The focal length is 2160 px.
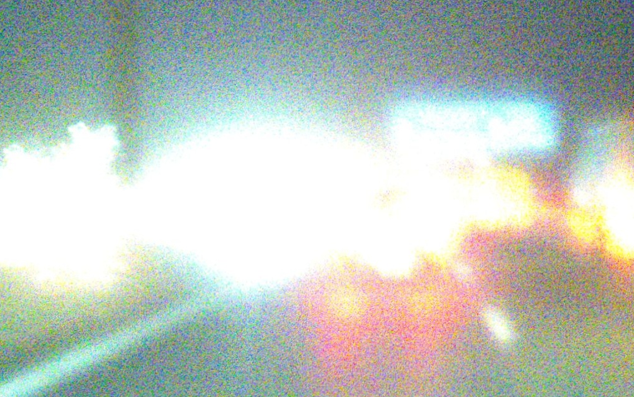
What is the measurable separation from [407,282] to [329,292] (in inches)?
49.4

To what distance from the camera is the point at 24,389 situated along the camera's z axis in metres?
16.5

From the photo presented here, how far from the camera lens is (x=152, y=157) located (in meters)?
39.4

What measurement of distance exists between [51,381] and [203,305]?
11.2m

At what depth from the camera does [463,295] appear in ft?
112

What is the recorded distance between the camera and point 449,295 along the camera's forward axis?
3424cm

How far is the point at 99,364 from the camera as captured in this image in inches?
761

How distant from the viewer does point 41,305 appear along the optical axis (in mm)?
22958

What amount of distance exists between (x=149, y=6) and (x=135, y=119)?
2.08 metres

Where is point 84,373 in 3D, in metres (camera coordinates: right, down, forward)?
(-1.95, 1.46, 18.19)

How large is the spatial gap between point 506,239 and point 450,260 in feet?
3.14

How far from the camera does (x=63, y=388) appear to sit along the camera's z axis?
1767 cm

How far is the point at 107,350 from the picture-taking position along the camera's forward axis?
67.2 feet

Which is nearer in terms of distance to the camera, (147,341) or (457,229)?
(147,341)

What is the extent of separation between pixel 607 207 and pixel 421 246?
2969 centimetres

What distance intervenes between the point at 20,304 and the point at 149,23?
727 inches

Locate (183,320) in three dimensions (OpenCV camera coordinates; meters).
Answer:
(-1.56, 1.42, 25.28)

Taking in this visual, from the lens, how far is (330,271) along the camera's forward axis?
112ft

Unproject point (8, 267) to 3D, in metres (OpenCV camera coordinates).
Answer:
(-3.10, 0.69, 21.88)
